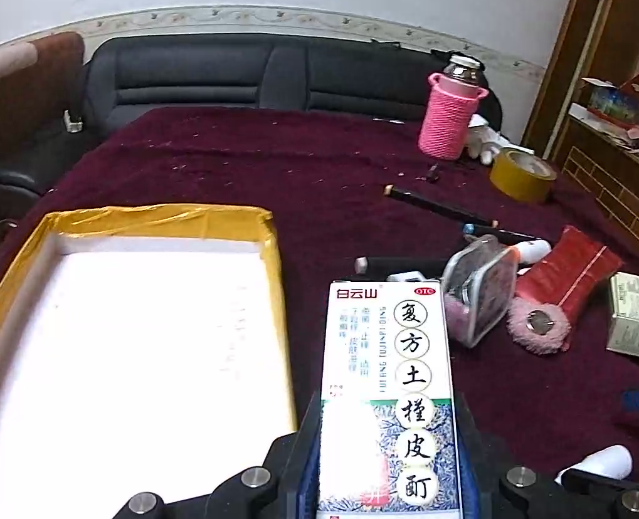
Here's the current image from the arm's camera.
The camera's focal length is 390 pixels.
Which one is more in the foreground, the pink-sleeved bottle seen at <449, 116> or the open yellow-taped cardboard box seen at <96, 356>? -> open yellow-taped cardboard box
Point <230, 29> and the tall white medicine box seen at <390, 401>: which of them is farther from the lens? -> point <230, 29>
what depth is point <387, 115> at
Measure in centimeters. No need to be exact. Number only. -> 152
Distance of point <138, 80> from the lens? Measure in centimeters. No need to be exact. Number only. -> 134
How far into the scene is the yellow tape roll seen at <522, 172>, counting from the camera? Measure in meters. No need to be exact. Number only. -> 0.54
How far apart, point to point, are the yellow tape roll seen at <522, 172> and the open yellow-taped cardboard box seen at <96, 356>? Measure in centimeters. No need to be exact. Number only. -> 60
